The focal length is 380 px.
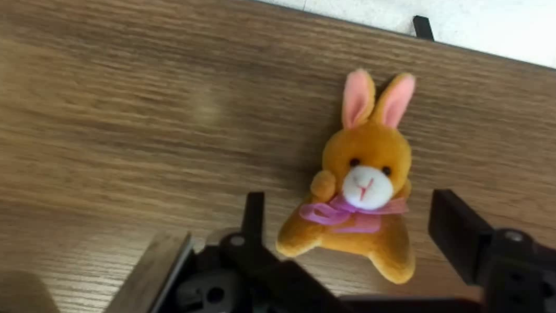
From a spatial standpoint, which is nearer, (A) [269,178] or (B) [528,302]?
(B) [528,302]

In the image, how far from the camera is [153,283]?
96 millimetres

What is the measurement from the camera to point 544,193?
20.2 centimetres

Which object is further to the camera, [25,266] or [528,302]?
[25,266]

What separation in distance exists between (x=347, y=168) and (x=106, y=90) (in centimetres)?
11.1

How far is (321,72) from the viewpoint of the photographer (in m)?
0.17

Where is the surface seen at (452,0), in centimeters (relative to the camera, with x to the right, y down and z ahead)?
(40.2, -35.7, 88.4)

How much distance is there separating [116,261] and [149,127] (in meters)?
0.08

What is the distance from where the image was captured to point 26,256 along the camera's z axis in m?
0.20

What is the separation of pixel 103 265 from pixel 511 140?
0.22 m

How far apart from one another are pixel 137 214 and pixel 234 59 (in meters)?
0.09

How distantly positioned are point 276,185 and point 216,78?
0.06 meters

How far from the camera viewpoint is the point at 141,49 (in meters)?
0.17

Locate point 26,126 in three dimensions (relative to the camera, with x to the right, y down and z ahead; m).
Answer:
(-0.113, -0.013, 0.176)

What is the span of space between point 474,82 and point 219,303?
152 millimetres

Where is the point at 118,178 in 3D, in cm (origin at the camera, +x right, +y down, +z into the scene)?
(-7.6, 1.0, 18.6)

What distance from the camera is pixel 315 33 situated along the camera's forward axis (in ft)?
0.55

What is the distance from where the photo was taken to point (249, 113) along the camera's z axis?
179mm

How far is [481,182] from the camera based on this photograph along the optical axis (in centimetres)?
19.7

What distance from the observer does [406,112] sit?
18.3 cm

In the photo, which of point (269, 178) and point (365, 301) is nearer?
point (365, 301)
